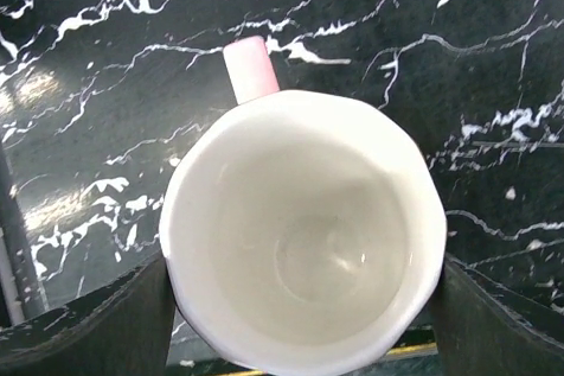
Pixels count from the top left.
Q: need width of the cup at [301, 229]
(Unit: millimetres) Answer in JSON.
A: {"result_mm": 81}
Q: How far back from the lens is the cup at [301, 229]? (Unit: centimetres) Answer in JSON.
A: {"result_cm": 16.9}
